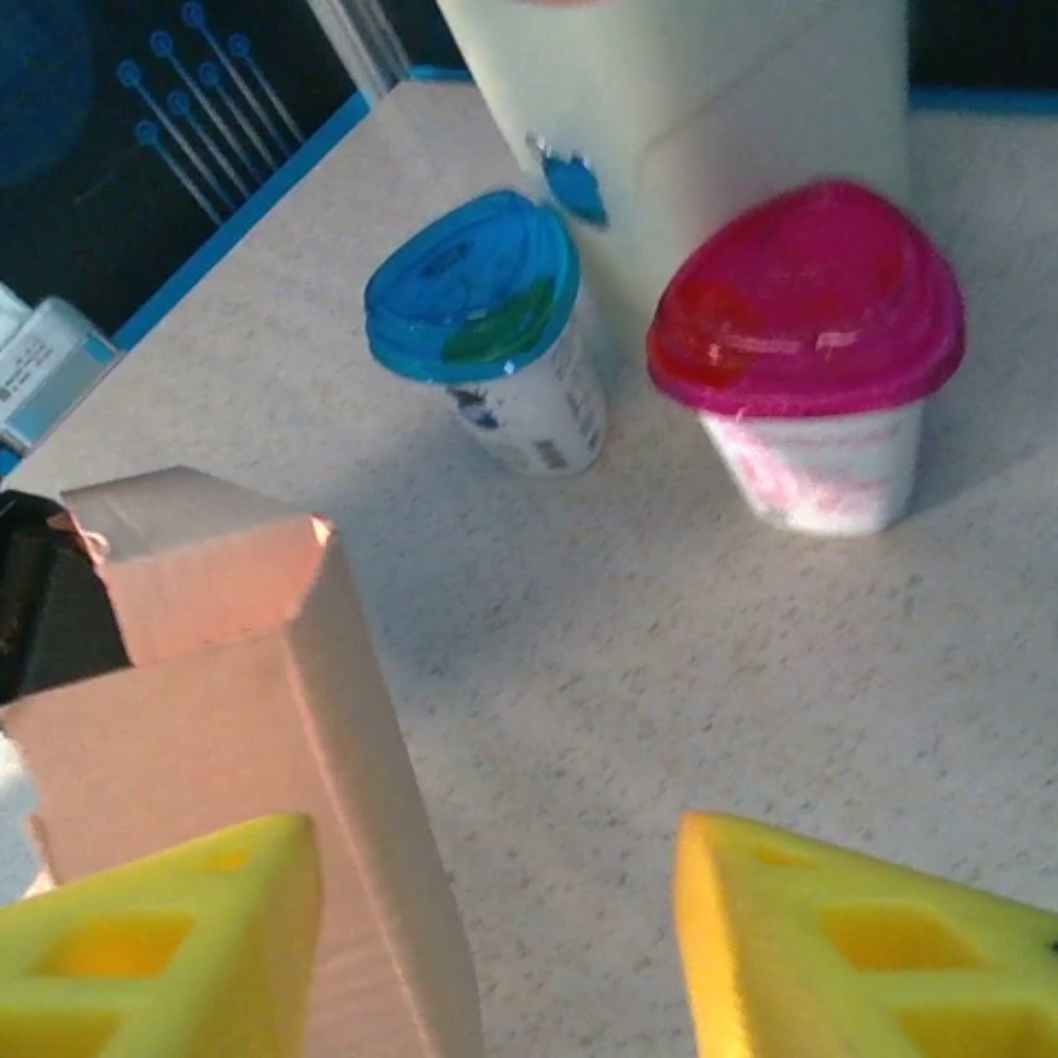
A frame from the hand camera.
- farther object (the paper box @ (247, 710) | the magenta lid @ (816, 307)): magenta lid
